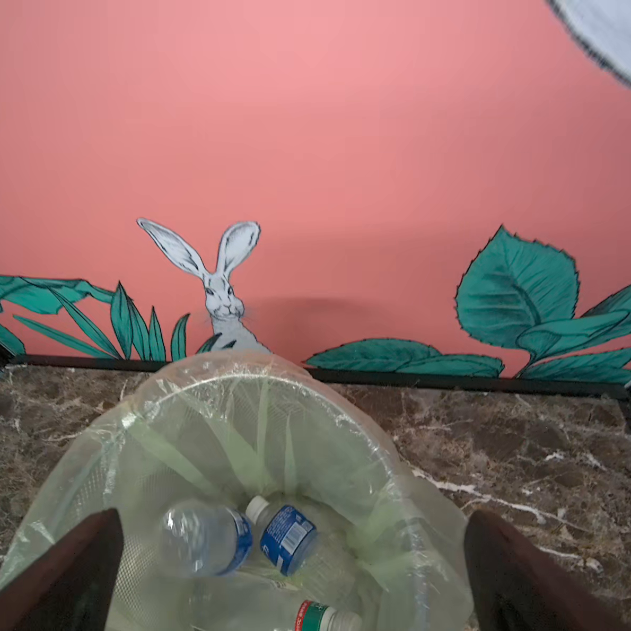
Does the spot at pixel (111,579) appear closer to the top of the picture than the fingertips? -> No
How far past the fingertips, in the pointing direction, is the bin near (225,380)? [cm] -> Approx. 20.8 centimeters
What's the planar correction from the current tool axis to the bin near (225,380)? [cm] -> 5.5 centimeters left; 9.8 centimeters down
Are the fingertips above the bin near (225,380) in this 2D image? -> No
